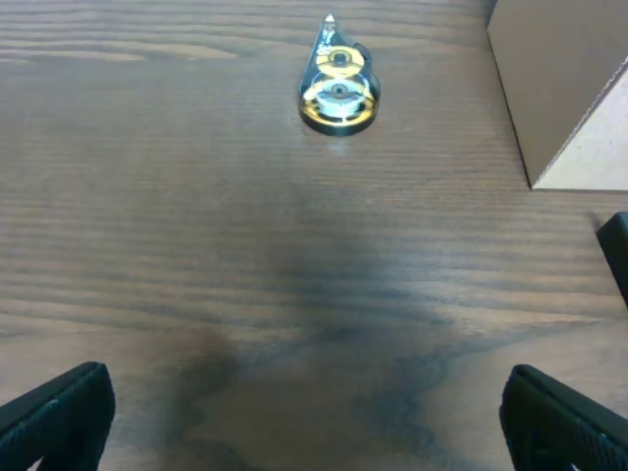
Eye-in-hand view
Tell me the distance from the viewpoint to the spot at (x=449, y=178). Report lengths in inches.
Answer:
9.0 in.
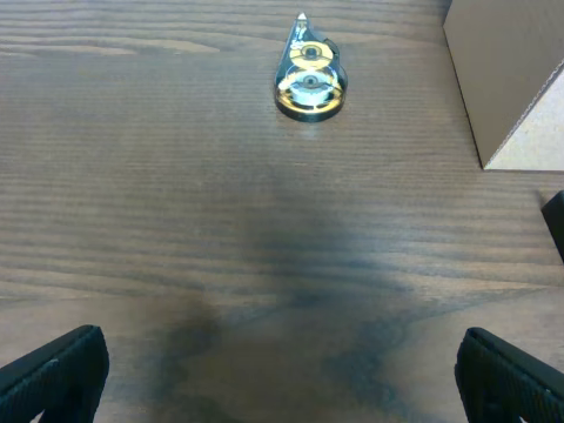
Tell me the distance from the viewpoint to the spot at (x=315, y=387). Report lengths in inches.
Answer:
6.6 in.
